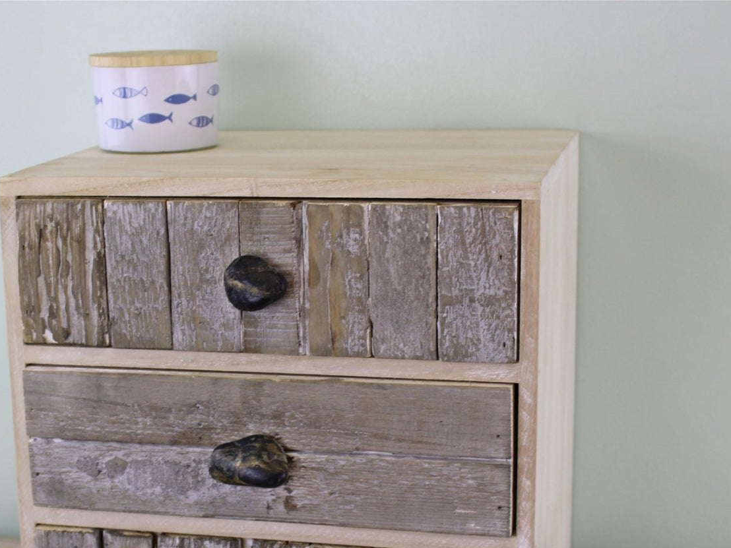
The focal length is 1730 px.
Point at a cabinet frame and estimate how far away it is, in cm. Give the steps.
Location: (357, 179)
Opposite edges: (90, 150), (567, 522)
Span in pixels = √((567 - 90)² + (522 - 150)²) = 605 px
Real span ≈ 34.4 cm
Depth = focal length · real span / span in pixels = 1730 · 34.4 / 605 = 98.4 cm
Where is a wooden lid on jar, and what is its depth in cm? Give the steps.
Location: (152, 58)
Opposite edges: (88, 60), (217, 55)
Span in pixels = √((217 - 88)² + (60 - 55)²) = 129 px
Real span ≈ 7.8 cm
Depth = focal length · real span / span in pixels = 1730 · 7.8 / 129 = 104.6 cm
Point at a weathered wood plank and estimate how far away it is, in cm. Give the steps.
Location: (271, 413)
Opposite edges: (28, 402), (512, 421)
Span in pixels = √((512 - 28)² + (421 - 402)²) = 484 px
Real span ≈ 27.3 cm
Depth = focal length · real span / span in pixels = 1730 · 27.3 / 484 = 97.6 cm
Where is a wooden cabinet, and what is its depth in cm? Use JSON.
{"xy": [330, 389], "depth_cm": 96.7}
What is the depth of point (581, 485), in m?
1.177
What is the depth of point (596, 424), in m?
1.163
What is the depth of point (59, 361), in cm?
100.6
